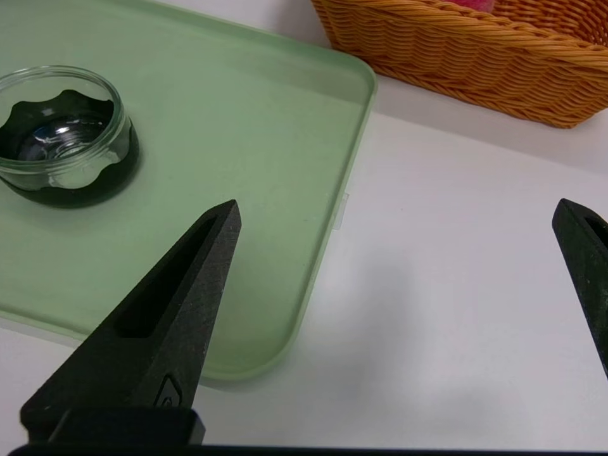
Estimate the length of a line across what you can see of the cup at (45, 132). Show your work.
Physical size ≈ 8.0 cm
Edges: (45, 66), (45, 203)
Size in pixels = 203 - 66 = 137 px
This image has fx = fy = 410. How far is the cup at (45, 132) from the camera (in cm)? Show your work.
Depth = focal length · physical size / size in pixels = 410 · 8.0 / 137 = 23.9 cm
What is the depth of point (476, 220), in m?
0.29
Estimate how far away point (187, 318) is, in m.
0.08
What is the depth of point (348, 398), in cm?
21.9
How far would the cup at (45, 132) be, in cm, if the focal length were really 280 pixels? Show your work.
Depth = focal length · physical size / size in pixels = 280 · 8.0 / 137 = 16.4 cm
